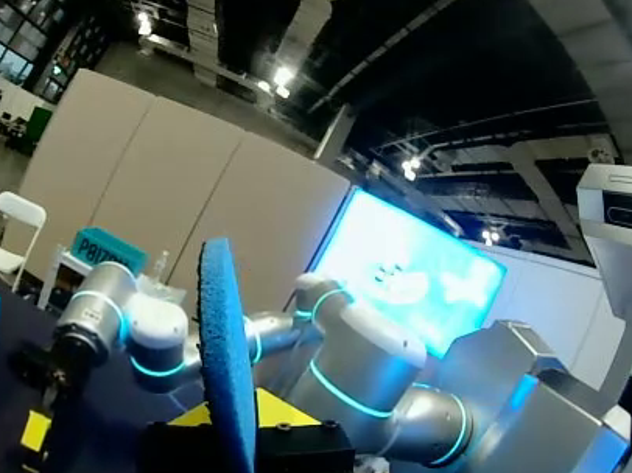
What is the depth value of pixel column 293, row 159? Answer in a sentence.

Pixel column 293, row 159 appears at a camera distance of 2.17 m.

Estimate the distance from the camera to pixel column 372, row 56. Answer in a sentence.

Seen from the camera, pixel column 372, row 56 lies at a depth of 4.59 m.

What's the range from the camera to pixel column 305, row 161? Answer in a sentence.

The camera is separated from pixel column 305, row 161 by 2.18 m.

